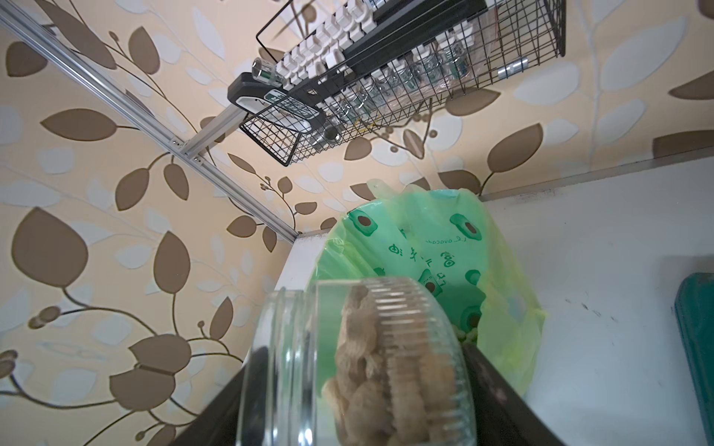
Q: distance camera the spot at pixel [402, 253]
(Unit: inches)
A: It's about 15.0 in away.
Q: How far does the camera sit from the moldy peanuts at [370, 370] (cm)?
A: It's 6.6 cm away.
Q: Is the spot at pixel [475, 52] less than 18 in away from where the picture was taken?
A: yes
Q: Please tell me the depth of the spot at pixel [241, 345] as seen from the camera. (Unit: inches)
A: About 30.6 in.
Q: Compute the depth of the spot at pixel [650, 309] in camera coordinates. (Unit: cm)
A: Its depth is about 31.5 cm.
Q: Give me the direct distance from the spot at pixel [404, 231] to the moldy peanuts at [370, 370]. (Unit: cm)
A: Around 28.2 cm.
